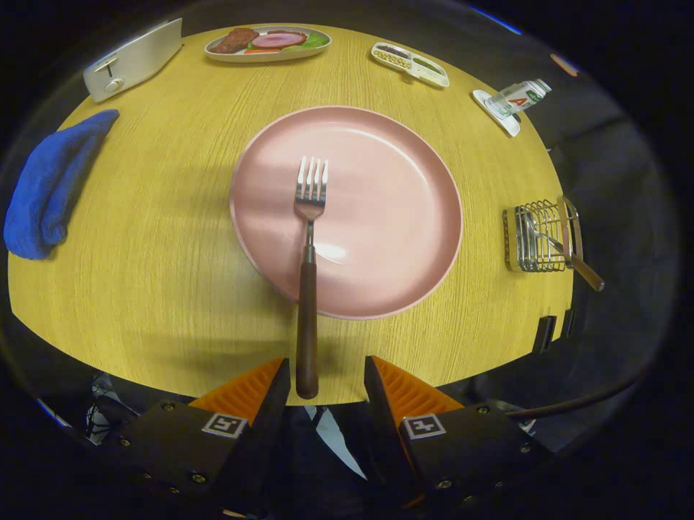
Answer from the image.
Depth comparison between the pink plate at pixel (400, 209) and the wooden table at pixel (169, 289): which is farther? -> The pink plate
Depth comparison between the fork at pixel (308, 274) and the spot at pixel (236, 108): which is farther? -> The spot at pixel (236, 108)
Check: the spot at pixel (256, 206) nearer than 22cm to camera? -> Yes
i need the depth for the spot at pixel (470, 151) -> Roughly 0.282m
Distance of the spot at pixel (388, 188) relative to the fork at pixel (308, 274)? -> Roughly 0.127m
